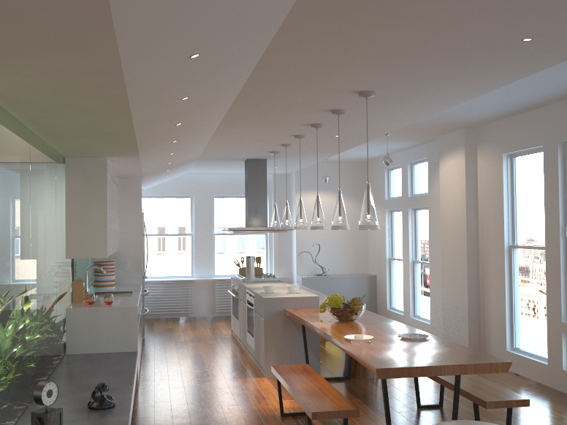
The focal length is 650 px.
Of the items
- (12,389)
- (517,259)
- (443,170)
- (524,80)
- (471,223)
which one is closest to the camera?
(12,389)

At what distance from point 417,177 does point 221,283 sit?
4.00 meters

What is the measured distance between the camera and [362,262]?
37.7ft

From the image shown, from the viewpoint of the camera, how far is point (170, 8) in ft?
7.45

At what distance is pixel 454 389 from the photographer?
173 inches

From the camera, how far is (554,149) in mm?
6200

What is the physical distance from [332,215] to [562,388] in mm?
5800

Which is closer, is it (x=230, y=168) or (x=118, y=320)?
(x=118, y=320)

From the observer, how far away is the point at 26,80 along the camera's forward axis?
302 cm

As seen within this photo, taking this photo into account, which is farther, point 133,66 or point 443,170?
point 443,170

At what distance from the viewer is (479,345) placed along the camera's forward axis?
7633mm

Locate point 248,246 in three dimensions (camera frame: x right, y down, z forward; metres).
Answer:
(-0.63, 0.62, 11.75)

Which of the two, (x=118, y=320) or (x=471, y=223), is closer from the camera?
(x=118, y=320)

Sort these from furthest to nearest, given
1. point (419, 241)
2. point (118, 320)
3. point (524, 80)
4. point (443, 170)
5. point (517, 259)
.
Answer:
1. point (419, 241)
2. point (443, 170)
3. point (517, 259)
4. point (118, 320)
5. point (524, 80)

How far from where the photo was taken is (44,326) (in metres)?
5.02

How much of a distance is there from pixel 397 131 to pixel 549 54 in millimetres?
4176

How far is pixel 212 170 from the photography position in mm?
10732

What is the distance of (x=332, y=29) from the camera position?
3180 mm

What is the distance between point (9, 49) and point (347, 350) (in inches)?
122

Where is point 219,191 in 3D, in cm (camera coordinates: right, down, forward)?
(-115, -37, 1157)

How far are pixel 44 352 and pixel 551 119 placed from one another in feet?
16.4

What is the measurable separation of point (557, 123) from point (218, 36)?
4344 mm

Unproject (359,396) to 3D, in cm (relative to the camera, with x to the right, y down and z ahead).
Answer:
(70, 169, 596)
